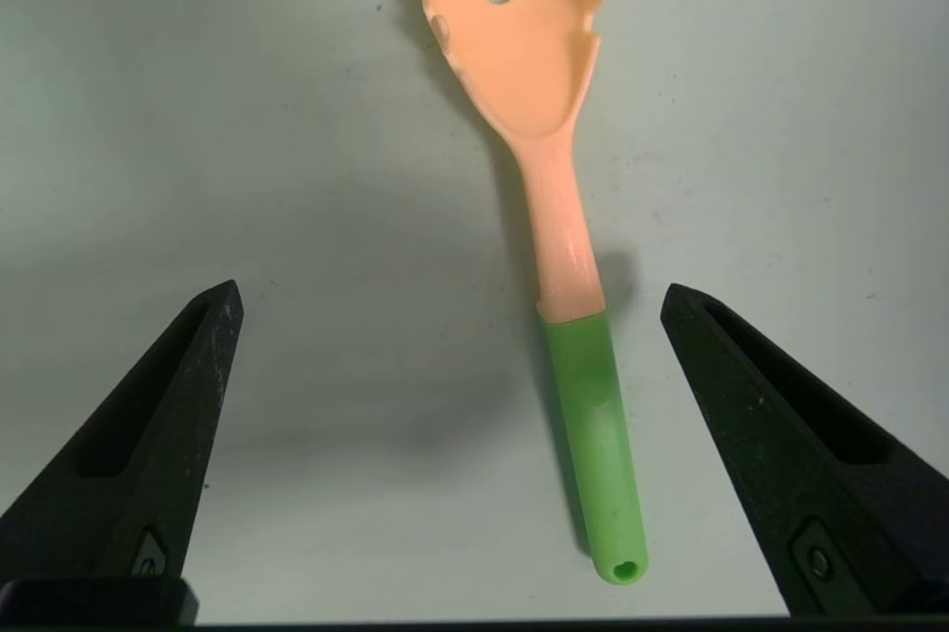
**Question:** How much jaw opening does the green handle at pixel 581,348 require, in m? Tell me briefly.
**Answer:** Around 0.015 m across.

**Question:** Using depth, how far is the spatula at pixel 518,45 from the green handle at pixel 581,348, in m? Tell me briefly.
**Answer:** Just about 0.068 m.

